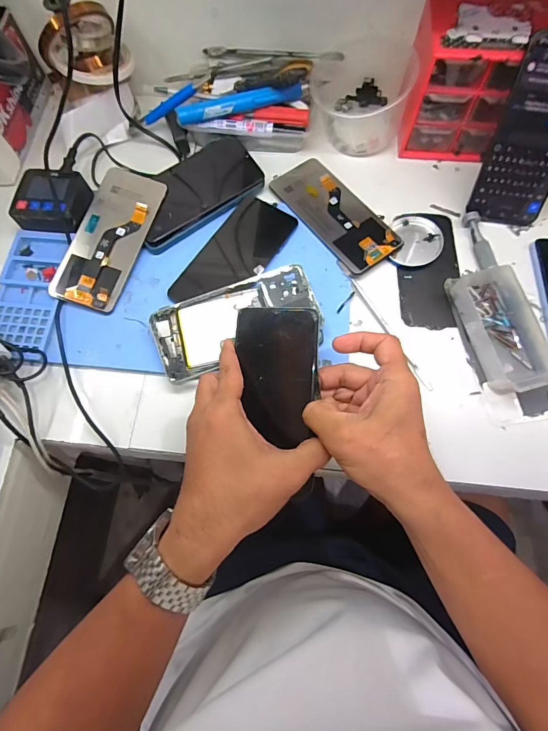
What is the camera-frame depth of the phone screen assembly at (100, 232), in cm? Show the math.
Edges: (138, 175), (79, 305)
Actual size across the line of sight ~ 15.8 cm
Size in pixels = sqrt((138 - 79)**2 + (305 - 175)**2) = 143 px
Focal length ~ 380 px
Distance from the camera = focal length * actual size / size in pixels = 380 * 15.8 / 143 = 42.0 cm
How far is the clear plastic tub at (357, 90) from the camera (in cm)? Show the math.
Edges: (365, 37), (365, 157)
Actual size across the line of sight ~ 14.8 cm
Size in pixels = 157 - 37 = 120 px
Distance from the camera = focal length * actual size / size in pixels = 380 * 14.8 / 120 = 46.9 cm
